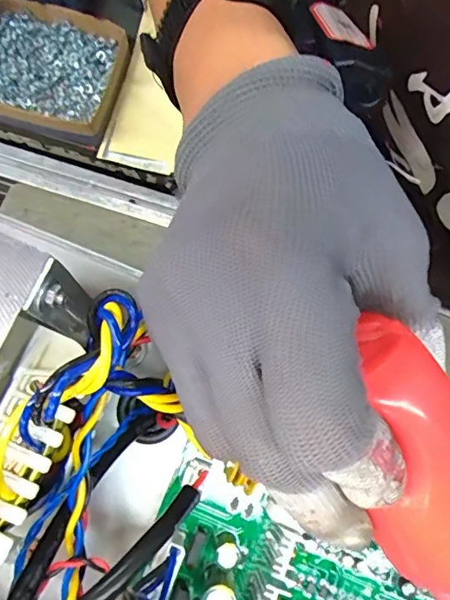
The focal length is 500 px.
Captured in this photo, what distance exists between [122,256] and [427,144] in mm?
386

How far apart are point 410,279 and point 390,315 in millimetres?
12

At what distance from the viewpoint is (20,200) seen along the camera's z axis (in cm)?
57.2

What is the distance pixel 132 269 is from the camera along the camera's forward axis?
10.03 inches

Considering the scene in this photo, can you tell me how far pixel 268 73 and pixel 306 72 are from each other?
1.3 cm

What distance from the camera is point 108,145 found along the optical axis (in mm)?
565

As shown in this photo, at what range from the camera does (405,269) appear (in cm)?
14.0

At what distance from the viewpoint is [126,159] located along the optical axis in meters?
0.56

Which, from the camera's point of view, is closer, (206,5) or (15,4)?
(206,5)

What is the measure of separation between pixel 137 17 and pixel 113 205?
0.25m

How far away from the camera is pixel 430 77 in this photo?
0.720ft

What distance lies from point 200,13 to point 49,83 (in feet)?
1.48

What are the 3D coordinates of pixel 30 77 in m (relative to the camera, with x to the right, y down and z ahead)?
(-0.224, -0.257, 0.570)

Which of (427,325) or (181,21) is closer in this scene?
(427,325)

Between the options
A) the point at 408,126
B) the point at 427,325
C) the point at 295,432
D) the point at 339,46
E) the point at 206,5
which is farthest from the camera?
the point at 408,126

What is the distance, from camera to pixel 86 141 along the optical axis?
1.813 ft

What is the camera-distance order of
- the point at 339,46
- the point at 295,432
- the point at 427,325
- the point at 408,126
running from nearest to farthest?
the point at 295,432 → the point at 427,325 → the point at 339,46 → the point at 408,126

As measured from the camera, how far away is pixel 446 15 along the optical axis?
7.84 inches

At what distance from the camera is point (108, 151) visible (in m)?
0.56

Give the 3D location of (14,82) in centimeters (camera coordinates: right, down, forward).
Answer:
(-24.0, -24.9, 56.4)

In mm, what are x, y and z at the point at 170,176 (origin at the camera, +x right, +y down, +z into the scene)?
(-62, -141, 571)

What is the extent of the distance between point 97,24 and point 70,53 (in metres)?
0.05

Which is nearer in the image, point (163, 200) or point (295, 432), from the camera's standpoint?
point (295, 432)
